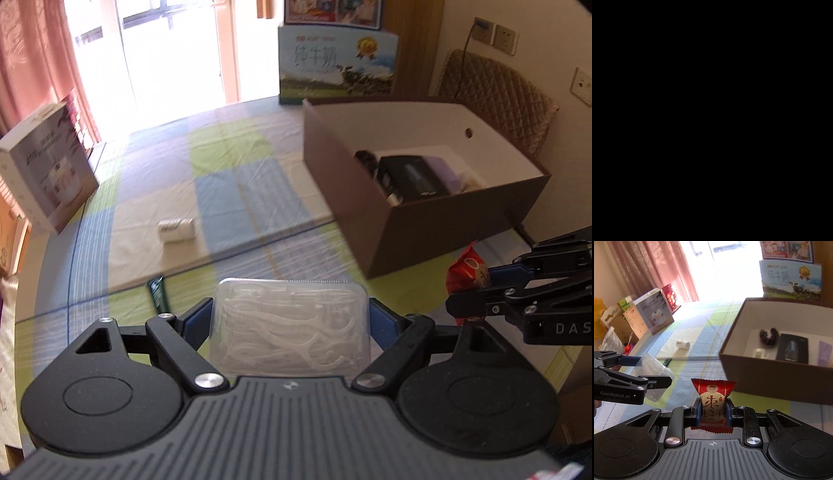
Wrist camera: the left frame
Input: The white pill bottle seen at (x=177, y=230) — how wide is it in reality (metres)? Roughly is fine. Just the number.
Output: 0.03
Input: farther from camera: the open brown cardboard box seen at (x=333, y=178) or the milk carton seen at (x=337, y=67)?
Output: milk carton
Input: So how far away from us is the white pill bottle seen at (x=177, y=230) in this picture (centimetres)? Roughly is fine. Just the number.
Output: 33
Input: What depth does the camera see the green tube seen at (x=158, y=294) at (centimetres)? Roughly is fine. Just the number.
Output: 29
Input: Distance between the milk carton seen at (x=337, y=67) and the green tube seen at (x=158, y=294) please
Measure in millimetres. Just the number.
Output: 569
